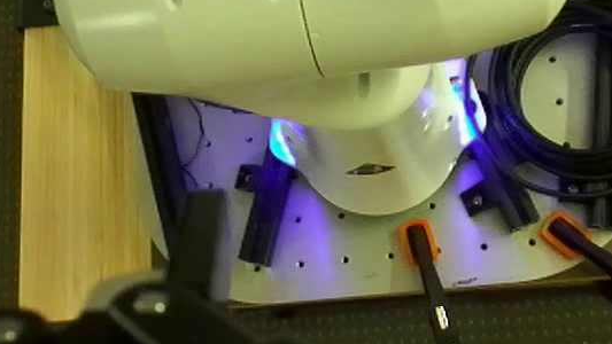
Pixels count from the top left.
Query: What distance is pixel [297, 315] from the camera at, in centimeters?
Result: 152.8 cm
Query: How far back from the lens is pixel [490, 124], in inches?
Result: 28.4 in
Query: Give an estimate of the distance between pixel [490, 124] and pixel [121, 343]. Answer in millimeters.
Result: 641 mm
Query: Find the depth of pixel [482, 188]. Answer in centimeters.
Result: 73.3 cm
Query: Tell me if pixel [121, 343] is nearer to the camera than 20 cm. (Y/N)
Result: Y
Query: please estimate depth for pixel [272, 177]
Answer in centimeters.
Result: 75.2 cm
